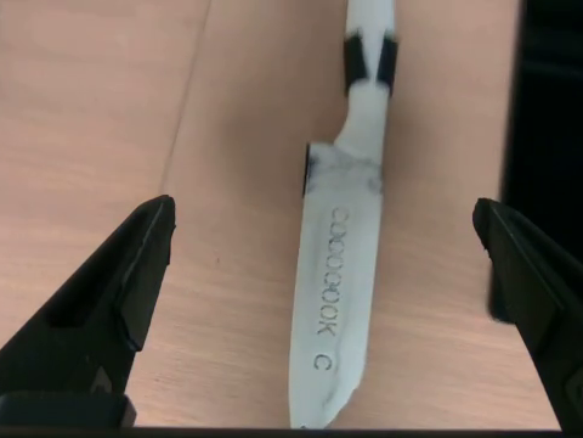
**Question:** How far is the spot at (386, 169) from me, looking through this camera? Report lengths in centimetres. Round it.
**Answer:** 23

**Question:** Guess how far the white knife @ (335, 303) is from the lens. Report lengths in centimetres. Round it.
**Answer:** 21

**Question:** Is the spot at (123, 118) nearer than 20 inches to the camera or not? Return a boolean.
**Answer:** True

